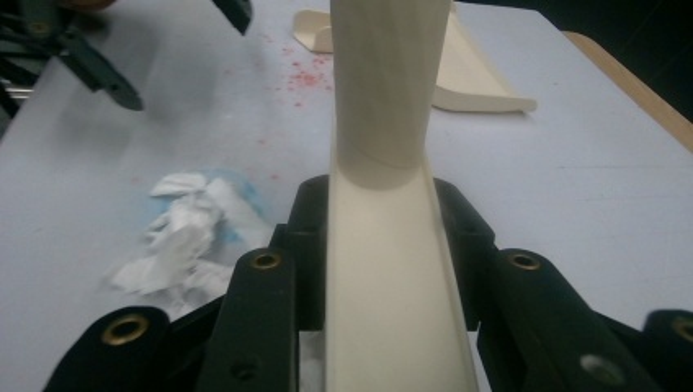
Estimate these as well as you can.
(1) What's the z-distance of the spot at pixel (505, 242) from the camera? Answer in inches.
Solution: Its depth is about 7.9 inches.
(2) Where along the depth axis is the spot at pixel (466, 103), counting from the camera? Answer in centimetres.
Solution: The depth is 26.6 centimetres.
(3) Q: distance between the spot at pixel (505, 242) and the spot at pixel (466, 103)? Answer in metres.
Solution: I'd say 0.115 metres.
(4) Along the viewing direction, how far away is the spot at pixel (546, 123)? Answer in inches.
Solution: Looks like 11.4 inches.
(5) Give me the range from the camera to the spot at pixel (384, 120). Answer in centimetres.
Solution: Around 8.5 centimetres.
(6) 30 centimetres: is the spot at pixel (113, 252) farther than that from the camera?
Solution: no
